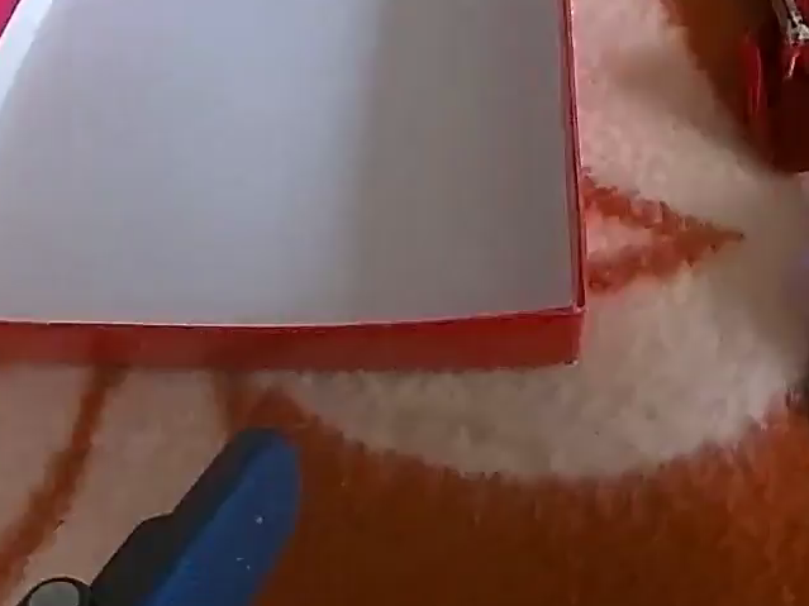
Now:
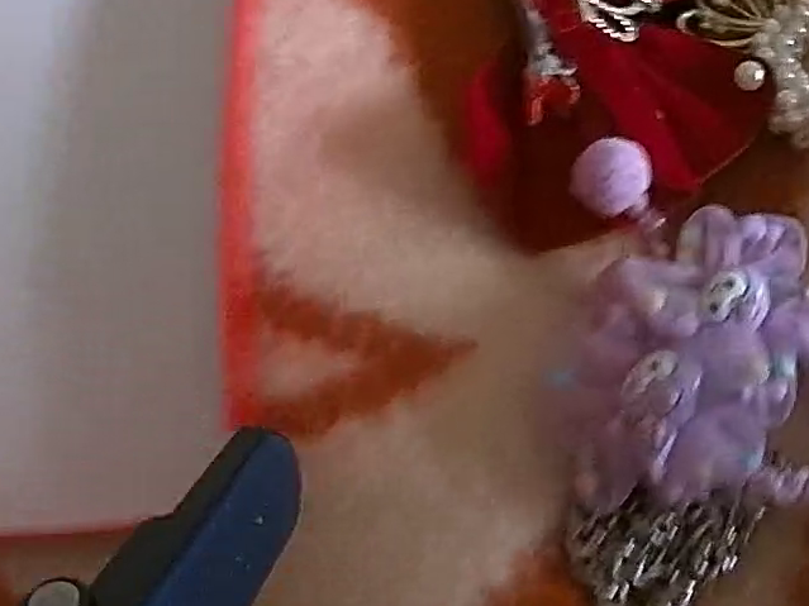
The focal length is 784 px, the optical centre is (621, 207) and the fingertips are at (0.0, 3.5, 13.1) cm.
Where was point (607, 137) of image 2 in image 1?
out of view
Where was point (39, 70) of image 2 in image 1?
[330, 1]
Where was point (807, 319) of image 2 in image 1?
out of view
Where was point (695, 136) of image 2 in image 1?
out of view
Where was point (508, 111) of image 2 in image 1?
[765, 67]
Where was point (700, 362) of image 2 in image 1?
out of view
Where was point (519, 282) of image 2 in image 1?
[775, 194]
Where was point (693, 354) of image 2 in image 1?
out of view
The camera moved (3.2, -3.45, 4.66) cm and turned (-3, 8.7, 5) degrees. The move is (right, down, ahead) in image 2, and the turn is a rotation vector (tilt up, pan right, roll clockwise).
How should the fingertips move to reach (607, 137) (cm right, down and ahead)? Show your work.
Match in image 1: out of view, so can't triangulate
Estimated depth ~ 18.0 cm
Right of the camera = (x - centre x) * depth / focal length = (607 - 621) * 18.0 / 784 = -0.3 cm
Down from the camera = (y - centre y) * depth / focal length = (137 - 207) * 18.0 / 784 = -1.6 cm
Offset = (right, down, depth) - fingertips = (-0.3, -1.6, 18.0) - (0.0, 3.5, 13.1) = (-0.3, -5.1, 4.9) cm
Is that point where the fingertips would close? no
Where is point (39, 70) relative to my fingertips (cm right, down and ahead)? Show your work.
Match in image 1: (330, 1)
Lens distortion: too large to triangulate
Estimated depth ~ 17.6 cm
Right of the camera ~ -16.6 cm
Down from the camera ~ -3.9 cm
Offset = (right, down, depth) - fingertips = (-16.6, -3.9, 17.6) - (0.0, 3.5, 13.1) = (-16.6, -7.4, 4.5) cm
Is that point where the fingertips would close? no
